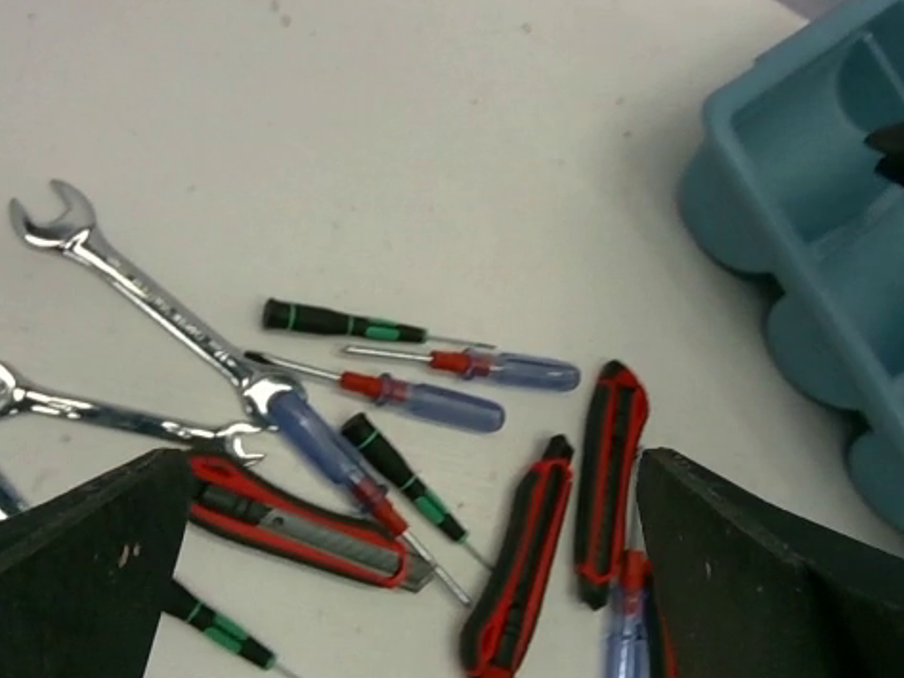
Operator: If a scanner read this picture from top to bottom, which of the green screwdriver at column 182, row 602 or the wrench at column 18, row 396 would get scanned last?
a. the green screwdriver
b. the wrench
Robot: a
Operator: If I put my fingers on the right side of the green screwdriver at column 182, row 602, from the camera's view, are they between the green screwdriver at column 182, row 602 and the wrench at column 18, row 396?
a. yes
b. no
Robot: b
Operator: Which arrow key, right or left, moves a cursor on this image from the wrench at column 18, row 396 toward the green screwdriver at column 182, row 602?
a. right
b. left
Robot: a
